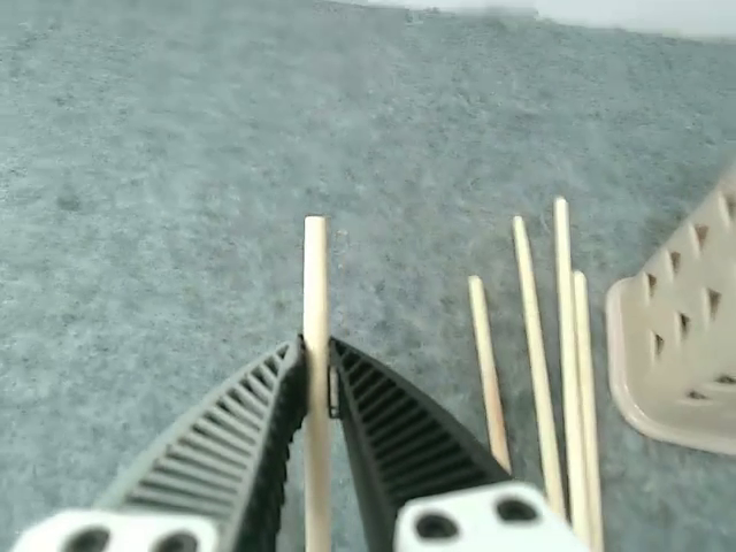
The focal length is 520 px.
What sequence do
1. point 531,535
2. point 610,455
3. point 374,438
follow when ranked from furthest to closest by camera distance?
point 610,455 → point 374,438 → point 531,535

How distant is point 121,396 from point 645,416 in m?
0.217

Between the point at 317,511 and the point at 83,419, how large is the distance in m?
0.128

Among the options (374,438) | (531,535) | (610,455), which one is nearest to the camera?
(531,535)

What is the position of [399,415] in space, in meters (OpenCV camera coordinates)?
(0.008, 0.028, 0.103)

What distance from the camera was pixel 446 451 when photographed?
9.0 centimetres

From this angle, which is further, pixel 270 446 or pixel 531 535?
pixel 270 446

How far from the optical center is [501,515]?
0.242ft

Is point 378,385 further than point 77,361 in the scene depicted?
No

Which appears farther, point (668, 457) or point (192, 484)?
point (668, 457)

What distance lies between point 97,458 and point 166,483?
151mm

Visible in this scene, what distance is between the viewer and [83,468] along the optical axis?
0.671 feet

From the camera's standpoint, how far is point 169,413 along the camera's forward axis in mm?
217

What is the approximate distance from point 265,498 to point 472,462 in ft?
0.117

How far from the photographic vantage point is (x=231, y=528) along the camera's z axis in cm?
7.5

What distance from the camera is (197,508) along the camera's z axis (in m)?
0.077

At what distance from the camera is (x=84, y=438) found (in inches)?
8.26

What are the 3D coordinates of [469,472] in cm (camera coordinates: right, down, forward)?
(1.8, 3.2, 8.5)

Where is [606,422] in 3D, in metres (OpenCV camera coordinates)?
(0.105, 0.063, 0.223)

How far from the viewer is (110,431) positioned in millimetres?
212

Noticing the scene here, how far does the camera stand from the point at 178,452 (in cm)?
8.8

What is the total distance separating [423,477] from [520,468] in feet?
0.513

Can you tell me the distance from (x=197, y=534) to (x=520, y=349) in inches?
7.81
